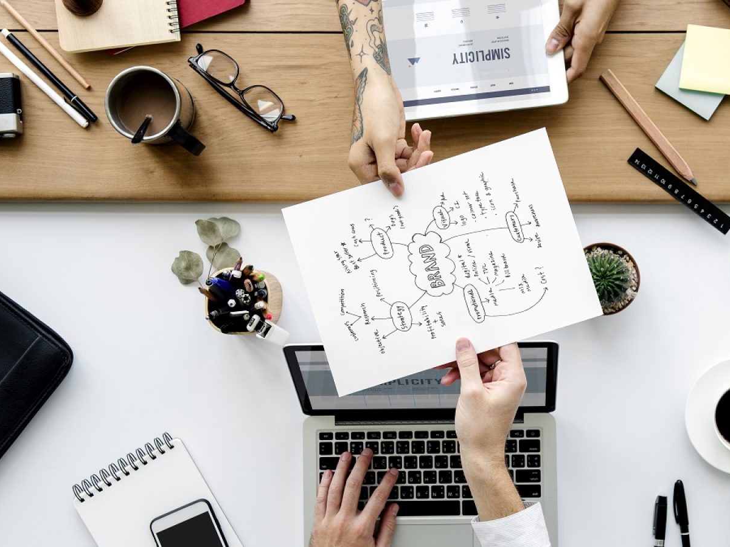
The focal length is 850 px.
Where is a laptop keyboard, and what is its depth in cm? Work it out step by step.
Location: (429, 467)
Edges: (317, 459), (538, 474)
Apparent size = sqrt((538 - 317)**2 + (474 - 459)**2) = 222 px
Real size ~ 27.0 cm
Distance from the camera = focal length * real size / apparent size = 850 * 27.0 / 222 = 103.4 cm
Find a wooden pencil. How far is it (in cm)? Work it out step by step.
Location: (648, 125)
Edges: (604, 70), (695, 185)
Apparent size = sqrt((695 - 604)**2 + (185 - 70)**2) = 147 px
Real size ~ 17.9 cm
Distance from the camera = focal length * real size / apparent size = 850 * 17.9 / 147 = 103.5 cm
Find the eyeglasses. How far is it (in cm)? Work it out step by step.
Location: (238, 96)
Edges: (194, 47), (292, 120)
Apparent size = sqrt((292 - 194)**2 + (120 - 47)**2) = 122 px
Real size ~ 15.2 cm
Distance from the camera = focal length * real size / apparent size = 850 * 15.2 / 122 = 105.9 cm
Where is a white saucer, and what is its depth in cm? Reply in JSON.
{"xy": [710, 401], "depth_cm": 104.1}
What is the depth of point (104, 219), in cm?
107.8
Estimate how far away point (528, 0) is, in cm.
102.4
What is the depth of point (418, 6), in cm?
102.4
